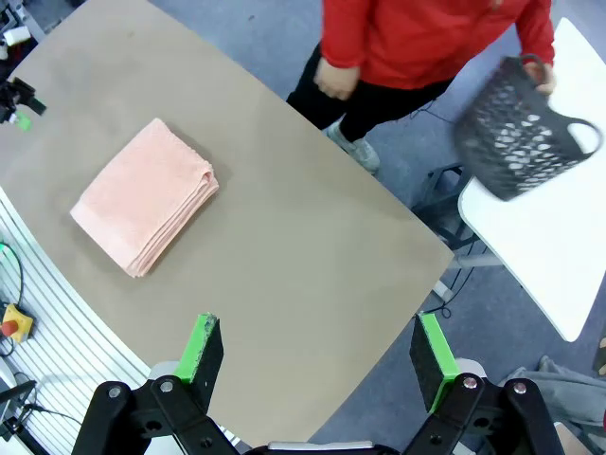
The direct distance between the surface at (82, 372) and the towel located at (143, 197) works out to 20.1 inches.
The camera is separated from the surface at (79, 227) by 24.4 inches.
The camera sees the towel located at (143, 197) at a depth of 23.9 inches.
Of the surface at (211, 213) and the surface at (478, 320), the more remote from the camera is the surface at (478, 320).
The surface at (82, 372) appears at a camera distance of 27.8 inches.
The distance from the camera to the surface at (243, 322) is 25.4 inches.
